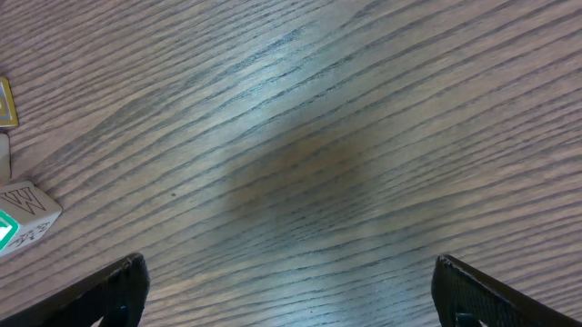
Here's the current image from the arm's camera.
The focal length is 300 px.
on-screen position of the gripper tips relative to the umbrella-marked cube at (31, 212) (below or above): Below.
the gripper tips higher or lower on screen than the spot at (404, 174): Lower.
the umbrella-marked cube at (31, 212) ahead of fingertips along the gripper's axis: 3.0 in.
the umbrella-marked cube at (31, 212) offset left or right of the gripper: 6.2 in left.
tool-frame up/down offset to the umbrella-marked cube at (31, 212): 1.2 in down.
